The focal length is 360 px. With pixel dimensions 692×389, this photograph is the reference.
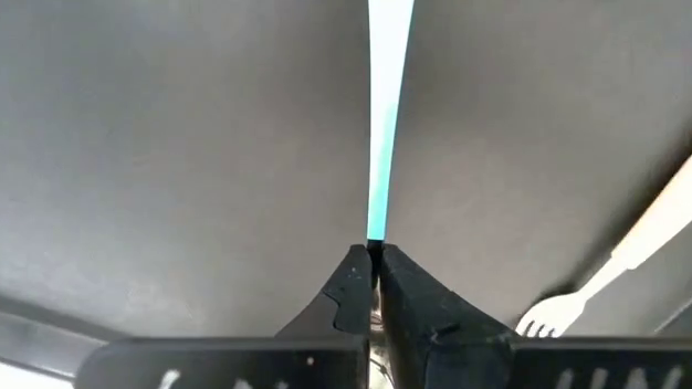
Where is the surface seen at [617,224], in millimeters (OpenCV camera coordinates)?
(121, 14, 158)

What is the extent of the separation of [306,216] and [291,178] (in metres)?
0.021

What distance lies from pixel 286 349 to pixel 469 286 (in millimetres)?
166

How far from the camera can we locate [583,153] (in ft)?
0.478

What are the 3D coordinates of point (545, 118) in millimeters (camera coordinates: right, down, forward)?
(79, -30, 141)

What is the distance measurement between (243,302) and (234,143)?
9.7cm

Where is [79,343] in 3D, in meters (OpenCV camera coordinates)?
(-0.173, 0.097, 0.230)

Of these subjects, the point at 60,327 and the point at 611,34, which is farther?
the point at 60,327

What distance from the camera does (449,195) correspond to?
16.1 centimetres

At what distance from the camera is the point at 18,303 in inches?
8.85

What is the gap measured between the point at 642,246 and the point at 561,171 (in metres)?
0.055

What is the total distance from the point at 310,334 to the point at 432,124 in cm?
11.2

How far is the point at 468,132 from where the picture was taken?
5.78 inches

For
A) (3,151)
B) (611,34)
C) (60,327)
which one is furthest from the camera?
(60,327)

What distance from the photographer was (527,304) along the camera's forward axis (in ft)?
0.603

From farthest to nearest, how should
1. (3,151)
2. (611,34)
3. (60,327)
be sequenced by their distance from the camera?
(60,327) → (3,151) → (611,34)

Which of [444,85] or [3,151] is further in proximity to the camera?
[3,151]

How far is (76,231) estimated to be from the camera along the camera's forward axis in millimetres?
192

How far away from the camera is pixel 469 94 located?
140 millimetres

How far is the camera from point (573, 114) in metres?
0.140

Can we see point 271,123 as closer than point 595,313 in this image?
Yes

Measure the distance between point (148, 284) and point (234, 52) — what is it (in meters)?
0.145

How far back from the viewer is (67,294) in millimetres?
218
